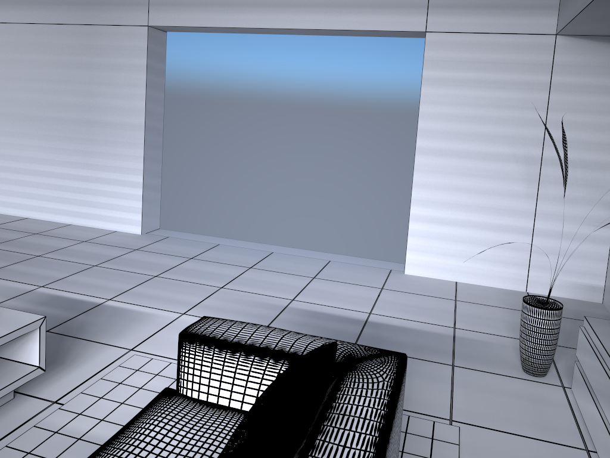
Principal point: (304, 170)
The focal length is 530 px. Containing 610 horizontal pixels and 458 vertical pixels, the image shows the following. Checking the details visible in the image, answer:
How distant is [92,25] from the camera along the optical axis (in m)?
5.66

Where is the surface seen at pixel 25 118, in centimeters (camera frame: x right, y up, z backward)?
(-320, 60, -602)

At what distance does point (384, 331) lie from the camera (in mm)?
3578

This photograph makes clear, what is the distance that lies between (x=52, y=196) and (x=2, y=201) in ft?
2.40

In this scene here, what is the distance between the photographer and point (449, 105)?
4675 millimetres

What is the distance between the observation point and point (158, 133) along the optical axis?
584cm

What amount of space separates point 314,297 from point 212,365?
2.17 m

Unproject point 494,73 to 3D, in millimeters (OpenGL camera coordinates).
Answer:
(1637, 843, -4543)

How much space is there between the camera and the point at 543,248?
4557 millimetres

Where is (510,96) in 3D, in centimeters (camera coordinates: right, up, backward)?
(177, 64, -452)

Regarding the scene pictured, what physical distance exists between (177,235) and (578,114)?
4141 mm

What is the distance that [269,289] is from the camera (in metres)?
4.25

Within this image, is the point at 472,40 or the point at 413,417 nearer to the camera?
the point at 413,417

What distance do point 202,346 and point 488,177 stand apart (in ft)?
11.0

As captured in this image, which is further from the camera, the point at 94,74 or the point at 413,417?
the point at 94,74

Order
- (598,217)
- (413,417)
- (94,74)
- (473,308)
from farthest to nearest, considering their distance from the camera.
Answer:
(94,74) > (598,217) > (473,308) > (413,417)

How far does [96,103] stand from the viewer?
5730 mm

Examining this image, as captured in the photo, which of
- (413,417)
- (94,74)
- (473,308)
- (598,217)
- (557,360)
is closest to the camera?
(413,417)

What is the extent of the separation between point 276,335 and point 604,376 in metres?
1.47

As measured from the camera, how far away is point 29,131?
6022 millimetres

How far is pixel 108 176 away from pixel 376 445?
497 cm

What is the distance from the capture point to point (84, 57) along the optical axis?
572 centimetres

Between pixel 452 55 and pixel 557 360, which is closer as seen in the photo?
pixel 557 360
